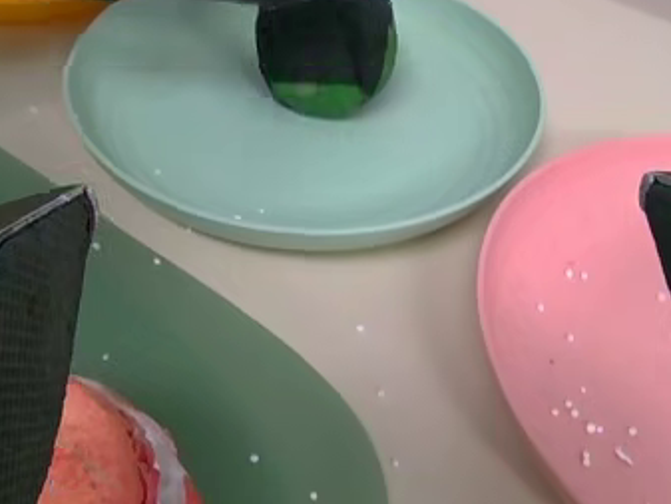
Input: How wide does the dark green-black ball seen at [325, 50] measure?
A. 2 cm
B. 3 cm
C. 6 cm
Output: C. 6 cm
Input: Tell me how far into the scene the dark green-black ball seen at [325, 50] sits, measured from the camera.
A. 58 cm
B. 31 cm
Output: B. 31 cm
